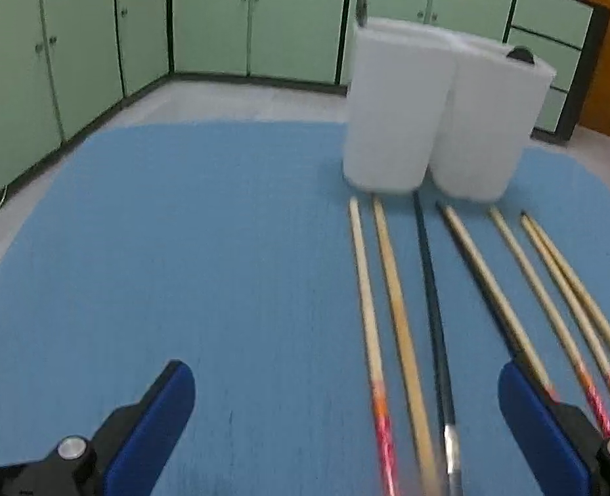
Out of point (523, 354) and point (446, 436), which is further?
point (523, 354)

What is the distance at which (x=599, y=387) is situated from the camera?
0.18m

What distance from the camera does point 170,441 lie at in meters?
0.09

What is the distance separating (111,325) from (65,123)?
1535 millimetres

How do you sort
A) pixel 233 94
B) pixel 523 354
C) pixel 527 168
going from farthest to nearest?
pixel 233 94 > pixel 527 168 > pixel 523 354

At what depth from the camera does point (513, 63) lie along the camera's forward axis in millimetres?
230

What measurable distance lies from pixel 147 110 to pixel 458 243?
181.8 cm

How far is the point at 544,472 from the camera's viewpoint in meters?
0.07

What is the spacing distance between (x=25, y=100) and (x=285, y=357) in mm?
1473

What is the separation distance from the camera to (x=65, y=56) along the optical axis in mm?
1230

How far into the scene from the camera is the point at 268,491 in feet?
0.47

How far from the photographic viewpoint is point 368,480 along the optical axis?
149 millimetres

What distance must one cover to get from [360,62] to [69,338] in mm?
252

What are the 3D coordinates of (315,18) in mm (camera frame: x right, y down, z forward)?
(26, -1087, 1695)

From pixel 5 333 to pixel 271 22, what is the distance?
6.373 ft

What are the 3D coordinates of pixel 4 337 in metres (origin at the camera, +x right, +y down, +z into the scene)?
(-0.186, 0.052, 0.192)

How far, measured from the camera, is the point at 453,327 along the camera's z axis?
8.38 inches

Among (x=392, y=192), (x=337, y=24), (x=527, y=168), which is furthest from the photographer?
(x=337, y=24)

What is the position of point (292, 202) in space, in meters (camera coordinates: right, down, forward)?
(-0.009, -0.033, 0.297)

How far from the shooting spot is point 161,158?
34.3 centimetres

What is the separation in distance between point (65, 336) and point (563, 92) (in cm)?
207.6

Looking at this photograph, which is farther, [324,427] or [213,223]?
[213,223]

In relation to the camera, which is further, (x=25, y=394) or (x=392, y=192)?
(x=392, y=192)
